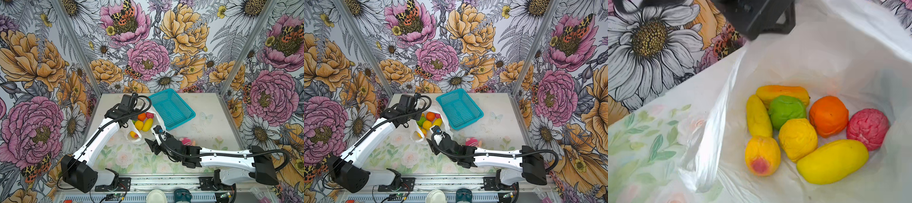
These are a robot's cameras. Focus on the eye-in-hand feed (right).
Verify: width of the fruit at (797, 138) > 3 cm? yes
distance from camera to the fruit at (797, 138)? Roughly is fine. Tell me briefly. I'd estimate 34 cm.
